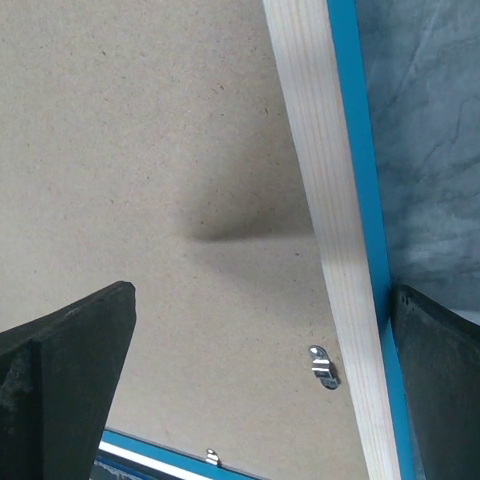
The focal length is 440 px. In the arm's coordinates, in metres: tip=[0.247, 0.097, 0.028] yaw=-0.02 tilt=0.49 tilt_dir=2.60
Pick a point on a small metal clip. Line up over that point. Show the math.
Small metal clip: at (323, 369)
Where the gripper would land: (283, 259)
Gap right in the picture: about 0.019 m
Gap up in the picture: about -0.056 m
Picture right, in the arm's axes = (cos(yaw), sin(yaw)) = (cos(-0.02), sin(-0.02)) = (1.000, -0.020)
Picture up, in the arm's axes = (-sin(yaw), cos(yaw)) = (0.020, 1.000)
Move = gap right * picture right + gap up * picture up = 0.019 * (1.000, -0.020) + (-0.056) * (0.020, 1.000) = (0.018, -0.056) m
New position = tip + move = (0.247, 0.097) + (0.018, -0.056) = (0.265, 0.041) m
Length of the move = sqrt(0.018^2 + (-0.056)^2) = 0.059 m
Lined up before the move (within 0.02 m)? 0.059 >= 0.02, so no
